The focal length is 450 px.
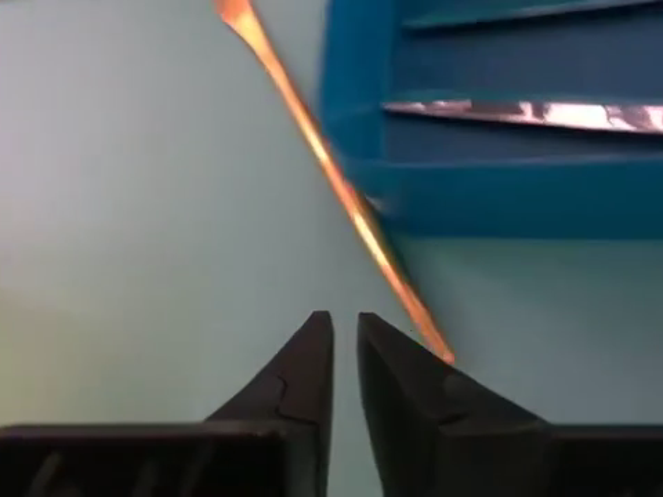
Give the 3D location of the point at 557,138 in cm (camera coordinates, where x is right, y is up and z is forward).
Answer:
(7.9, 3.8, 16.2)

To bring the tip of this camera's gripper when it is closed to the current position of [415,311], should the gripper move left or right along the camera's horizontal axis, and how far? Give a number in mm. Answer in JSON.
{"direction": "right", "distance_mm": 25}

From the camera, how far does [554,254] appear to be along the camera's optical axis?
151 mm

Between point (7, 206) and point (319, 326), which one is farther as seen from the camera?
point (7, 206)

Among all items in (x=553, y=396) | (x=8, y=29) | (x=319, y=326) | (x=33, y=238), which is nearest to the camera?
(x=319, y=326)

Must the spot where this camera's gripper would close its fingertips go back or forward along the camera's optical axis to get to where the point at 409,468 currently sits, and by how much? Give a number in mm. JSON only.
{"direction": "back", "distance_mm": 43}

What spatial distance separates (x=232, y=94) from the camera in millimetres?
198

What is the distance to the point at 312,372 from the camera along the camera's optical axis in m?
0.073

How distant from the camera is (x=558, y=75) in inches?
6.64

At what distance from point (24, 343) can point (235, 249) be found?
0.099m

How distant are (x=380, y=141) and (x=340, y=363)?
0.083 meters

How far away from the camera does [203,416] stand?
15.5 centimetres

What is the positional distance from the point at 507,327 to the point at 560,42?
4.32 inches

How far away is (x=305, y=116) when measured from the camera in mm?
187

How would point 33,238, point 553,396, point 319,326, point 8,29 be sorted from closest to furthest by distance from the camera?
point 319,326
point 553,396
point 33,238
point 8,29

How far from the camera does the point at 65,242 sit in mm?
189

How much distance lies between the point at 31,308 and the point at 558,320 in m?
0.203

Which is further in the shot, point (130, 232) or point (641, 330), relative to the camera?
point (130, 232)

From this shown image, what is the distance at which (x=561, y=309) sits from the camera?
0.478ft

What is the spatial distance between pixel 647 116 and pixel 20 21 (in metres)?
0.307

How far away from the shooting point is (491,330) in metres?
0.147

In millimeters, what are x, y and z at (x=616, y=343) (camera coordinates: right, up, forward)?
(86, -29, 140)

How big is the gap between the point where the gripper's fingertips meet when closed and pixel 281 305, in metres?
0.058

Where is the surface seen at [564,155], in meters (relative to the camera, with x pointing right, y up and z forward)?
(0.080, 0.032, 0.159)

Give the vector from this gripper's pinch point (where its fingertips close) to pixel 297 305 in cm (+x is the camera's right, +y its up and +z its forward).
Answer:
(-1.6, -0.1, 5.2)

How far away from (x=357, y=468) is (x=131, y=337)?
0.318ft

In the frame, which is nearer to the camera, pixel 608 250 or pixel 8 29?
pixel 608 250
